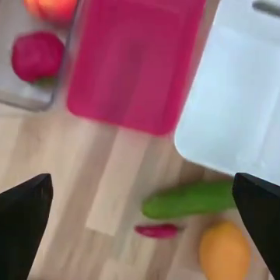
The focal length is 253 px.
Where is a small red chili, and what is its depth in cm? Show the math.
Location: (156, 230)
Endpoints: (137, 232), (179, 230)
Span in the image = √((179 - 137)² + (232 - 230)²) = 42 px
Actual span ≈ 5.6 cm
Depth = focal length × actual span / span in the image = 253 × 5.6 / 42 = 33.7 cm
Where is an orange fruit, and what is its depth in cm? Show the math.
Location: (226, 250)
Endpoints: (198, 250), (250, 250)
Span in the image = 250 - 198 = 52 px
Actual span ≈ 6.1 cm
Depth = focal length × actual span / span in the image = 253 × 6.1 / 52 = 29.7 cm
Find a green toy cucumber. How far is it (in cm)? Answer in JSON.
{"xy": [189, 199], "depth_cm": 30.7}
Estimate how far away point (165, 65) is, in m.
0.344
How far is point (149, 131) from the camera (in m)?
0.335
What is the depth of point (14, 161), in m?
0.348
